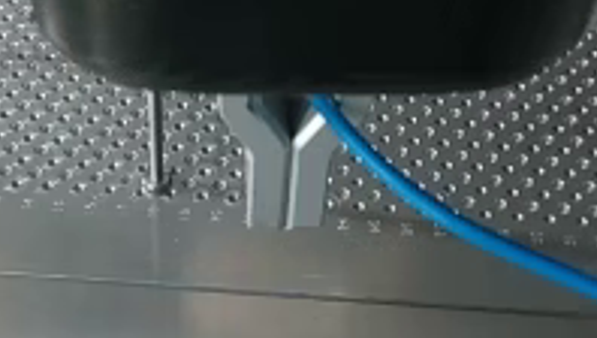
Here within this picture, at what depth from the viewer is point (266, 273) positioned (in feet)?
1.81

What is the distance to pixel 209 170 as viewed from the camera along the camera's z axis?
0.60m

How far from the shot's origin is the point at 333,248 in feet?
1.86

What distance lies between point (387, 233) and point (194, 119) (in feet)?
0.51

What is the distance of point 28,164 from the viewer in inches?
23.09

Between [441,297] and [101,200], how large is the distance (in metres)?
0.22

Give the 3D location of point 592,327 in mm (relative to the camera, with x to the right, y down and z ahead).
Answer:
(168, 91, 550)

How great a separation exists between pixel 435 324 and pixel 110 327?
18.7 cm

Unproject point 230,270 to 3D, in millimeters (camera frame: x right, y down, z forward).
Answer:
(-41, 61, 549)

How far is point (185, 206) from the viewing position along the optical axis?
577mm

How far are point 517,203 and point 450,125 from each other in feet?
0.25

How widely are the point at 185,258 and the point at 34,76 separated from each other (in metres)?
0.19

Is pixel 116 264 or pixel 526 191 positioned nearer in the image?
pixel 116 264

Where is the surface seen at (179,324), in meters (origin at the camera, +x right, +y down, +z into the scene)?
(-0.068, 0.089, 0.521)

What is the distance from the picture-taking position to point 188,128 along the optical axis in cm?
62.2

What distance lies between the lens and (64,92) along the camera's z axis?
0.63 meters

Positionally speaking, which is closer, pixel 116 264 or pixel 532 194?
pixel 116 264

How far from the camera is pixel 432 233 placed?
22.96 inches

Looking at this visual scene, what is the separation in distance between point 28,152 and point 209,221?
0.13 meters

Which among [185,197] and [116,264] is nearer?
[116,264]

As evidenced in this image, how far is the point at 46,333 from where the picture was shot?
1.664ft
